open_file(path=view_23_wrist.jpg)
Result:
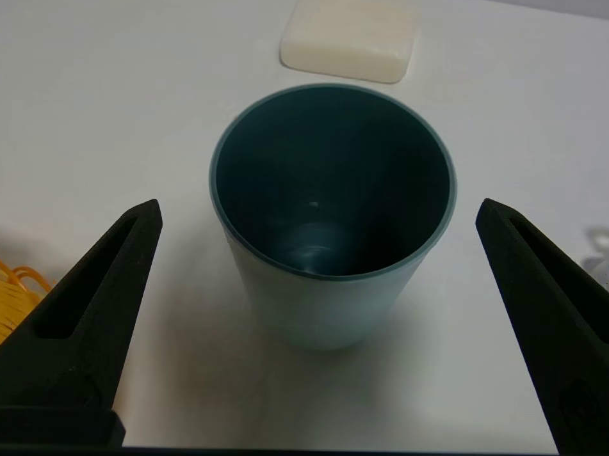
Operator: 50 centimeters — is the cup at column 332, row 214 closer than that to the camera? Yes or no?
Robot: yes
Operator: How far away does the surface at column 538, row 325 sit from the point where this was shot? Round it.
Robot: 9 centimeters, roughly.
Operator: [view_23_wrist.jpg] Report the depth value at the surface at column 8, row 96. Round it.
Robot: Around 29 centimeters.
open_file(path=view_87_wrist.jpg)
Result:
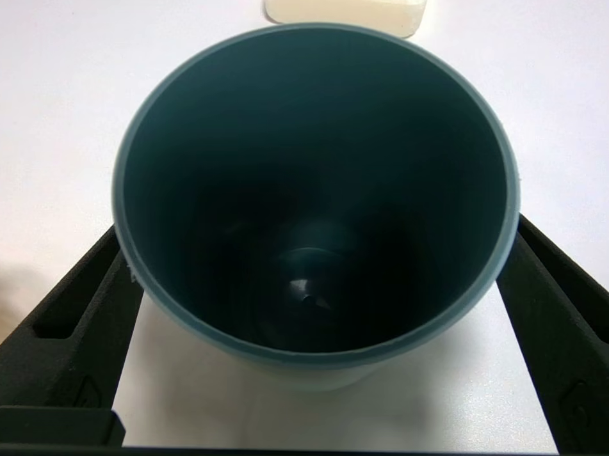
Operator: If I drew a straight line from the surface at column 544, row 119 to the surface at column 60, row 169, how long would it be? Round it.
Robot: Somewhere around 25 centimeters.
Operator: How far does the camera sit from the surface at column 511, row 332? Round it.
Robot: Somewhere near 17 centimeters.
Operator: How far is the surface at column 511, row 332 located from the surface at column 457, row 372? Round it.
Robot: roughly 3 centimeters
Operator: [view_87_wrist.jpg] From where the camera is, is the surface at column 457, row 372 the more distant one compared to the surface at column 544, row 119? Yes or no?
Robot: no
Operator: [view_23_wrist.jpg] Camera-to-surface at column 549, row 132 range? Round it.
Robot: It's about 28 centimeters away.
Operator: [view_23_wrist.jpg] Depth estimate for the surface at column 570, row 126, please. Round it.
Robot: Close to 28 centimeters.
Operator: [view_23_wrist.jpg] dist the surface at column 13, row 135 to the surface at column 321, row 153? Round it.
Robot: That's roughly 24 centimeters.
